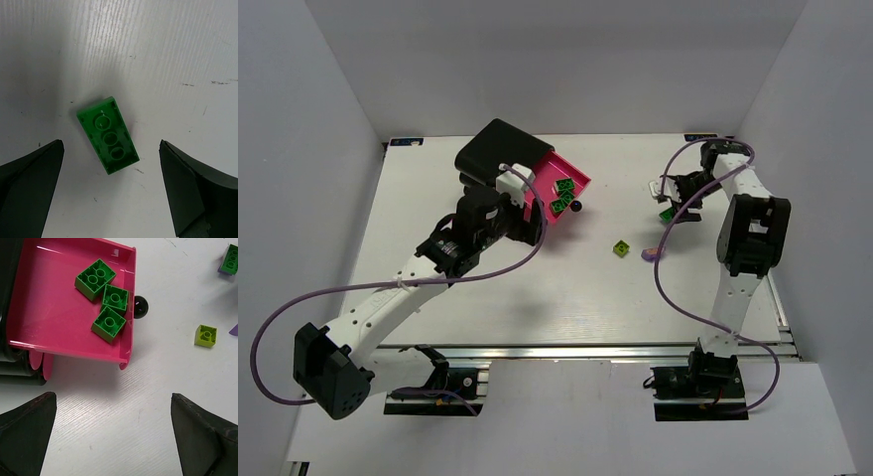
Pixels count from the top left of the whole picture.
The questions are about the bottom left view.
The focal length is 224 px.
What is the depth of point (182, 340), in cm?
42.0
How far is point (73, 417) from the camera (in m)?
0.369
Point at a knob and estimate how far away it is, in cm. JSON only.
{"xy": [140, 307], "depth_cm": 29.2}
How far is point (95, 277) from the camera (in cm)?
28.9
